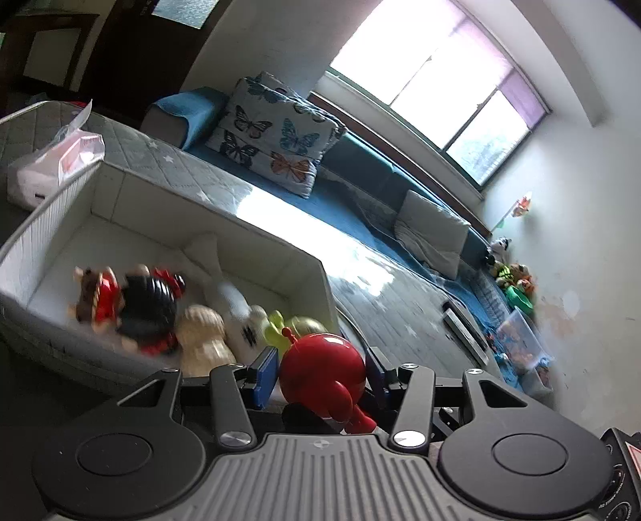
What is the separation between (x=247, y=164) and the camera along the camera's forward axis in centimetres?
135.3

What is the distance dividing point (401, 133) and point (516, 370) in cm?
207.0

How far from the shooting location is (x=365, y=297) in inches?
19.35

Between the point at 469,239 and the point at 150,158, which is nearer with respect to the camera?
the point at 150,158

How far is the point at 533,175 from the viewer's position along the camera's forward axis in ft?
7.07

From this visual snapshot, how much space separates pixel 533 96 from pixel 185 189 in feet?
10.92

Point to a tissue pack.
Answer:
[60, 160]

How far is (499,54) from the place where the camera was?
1.81 m

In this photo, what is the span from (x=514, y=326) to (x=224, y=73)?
2.47 m

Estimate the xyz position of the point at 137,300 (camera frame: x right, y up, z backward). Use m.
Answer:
(-0.133, -0.013, -0.185)

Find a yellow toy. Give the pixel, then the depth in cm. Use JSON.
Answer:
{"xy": [299, 327], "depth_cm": 23.9}

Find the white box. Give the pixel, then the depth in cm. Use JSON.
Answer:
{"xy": [180, 209], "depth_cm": 27.6}

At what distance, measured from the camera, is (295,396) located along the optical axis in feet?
0.44

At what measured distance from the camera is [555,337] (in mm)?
1599

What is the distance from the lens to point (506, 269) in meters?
2.10

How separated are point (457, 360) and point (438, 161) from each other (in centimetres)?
244.7

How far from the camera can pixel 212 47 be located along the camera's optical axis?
1.32 m

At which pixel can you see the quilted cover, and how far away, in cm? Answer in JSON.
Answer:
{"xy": [401, 305], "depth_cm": 55.0}

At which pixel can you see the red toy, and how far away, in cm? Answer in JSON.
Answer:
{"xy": [321, 361], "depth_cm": 13.7}

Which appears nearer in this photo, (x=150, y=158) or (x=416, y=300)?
(x=150, y=158)

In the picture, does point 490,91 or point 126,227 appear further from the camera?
point 490,91

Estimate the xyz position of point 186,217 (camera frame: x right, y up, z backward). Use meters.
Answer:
(-0.142, 0.067, -0.283)
